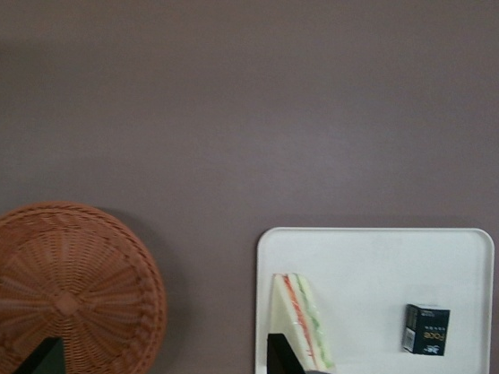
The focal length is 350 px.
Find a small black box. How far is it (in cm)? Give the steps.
Pixel: (425, 330)
Edges: (422, 354), (428, 308)
Span in the image = sqrt((428 - 422)^2 + (354 - 308)^2) = 46 px
Physical span: about 7.3 cm
Distance = focal length * physical span / span in the image = 350 * 7.3 / 46 = 55.5 cm
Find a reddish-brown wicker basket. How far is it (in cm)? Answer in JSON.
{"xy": [55, 292], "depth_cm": 50.6}
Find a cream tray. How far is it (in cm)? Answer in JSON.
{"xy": [374, 265], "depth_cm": 54.4}
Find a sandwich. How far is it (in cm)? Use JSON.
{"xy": [307, 318], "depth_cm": 48.8}
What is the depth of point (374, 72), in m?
0.533
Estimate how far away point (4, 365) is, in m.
0.490
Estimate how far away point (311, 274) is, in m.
0.539
